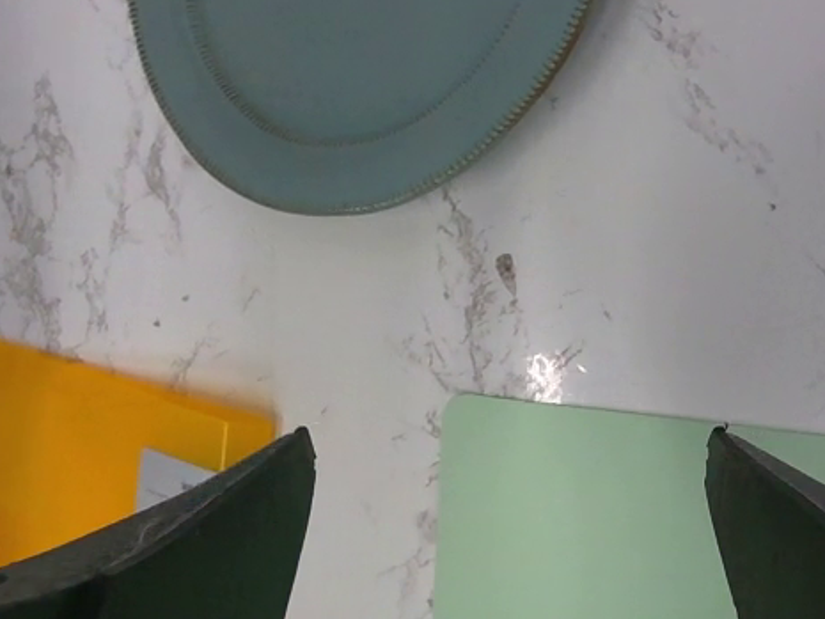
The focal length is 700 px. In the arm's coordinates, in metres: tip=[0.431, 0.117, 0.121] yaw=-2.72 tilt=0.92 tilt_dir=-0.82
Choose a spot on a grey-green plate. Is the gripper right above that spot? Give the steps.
Grey-green plate: at (336, 68)
Going straight down, the gripper lands at: (625, 410)
Offset right in the image ≈ -0.111 m
Offset up in the image ≈ 0.132 m
Image right, in the arm's axes = (cos(yaw), sin(yaw)) = (cos(-2.72), sin(-2.72)) = (-0.912, -0.409)
Image up, in the arm's axes = (-sin(yaw), cos(yaw)) = (0.409, -0.912)
Move = offset right * image right + offset up * image up = -0.111 * (-0.912, -0.409) + 0.132 * (0.409, -0.912) = (0.155, -0.075) m
New position = tip + move = (0.431, 0.117) + (0.155, -0.075) = (0.586, 0.042) m
Distance to move = sqrt(0.155^2 + (-0.075)^2) = 0.172 m
Lined up (within 0.02 m)? 0.172 >= 0.02, so no
